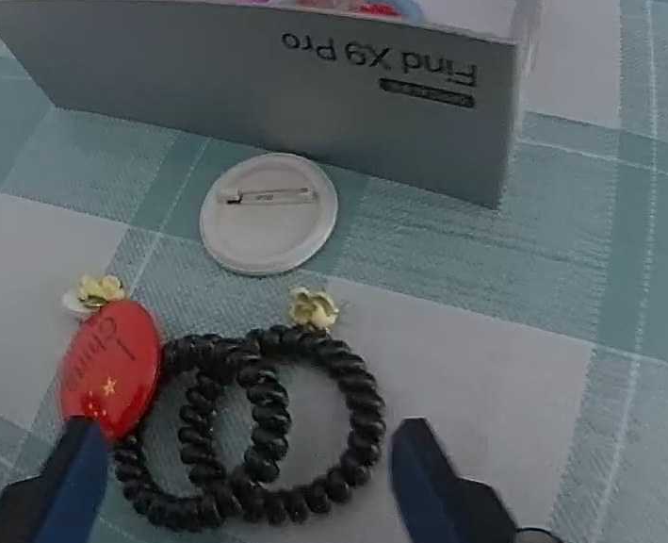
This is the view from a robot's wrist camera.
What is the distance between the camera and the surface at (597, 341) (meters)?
0.140m.
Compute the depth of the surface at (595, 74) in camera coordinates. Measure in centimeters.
17.7cm.
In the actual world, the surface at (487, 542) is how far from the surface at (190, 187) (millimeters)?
144mm.
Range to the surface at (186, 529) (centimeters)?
12.6cm.
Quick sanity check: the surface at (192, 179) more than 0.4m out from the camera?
Nope.
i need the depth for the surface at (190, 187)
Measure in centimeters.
18.4cm.
